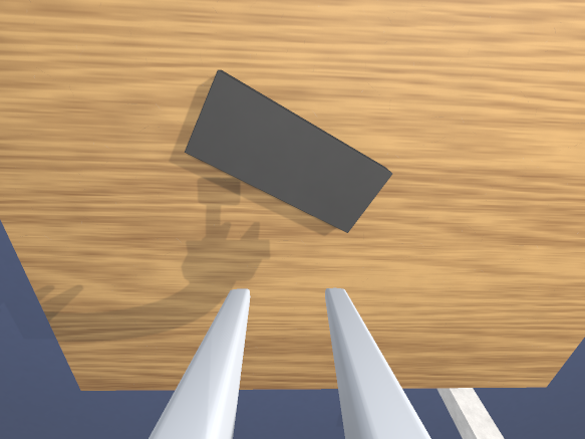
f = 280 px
* **point column 385, row 290 distance from viewpoint (inches):** 15.6
* **depth reading for point column 29, row 125 (inches):** 10.5
* **range to the box at pixel column 284, row 154 (inches):** 10.7
* **which farther point column 489, row 355 vs point column 242, row 76:** point column 489, row 355
* **closer: point column 69, row 374 or point column 476, row 145:** point column 476, row 145
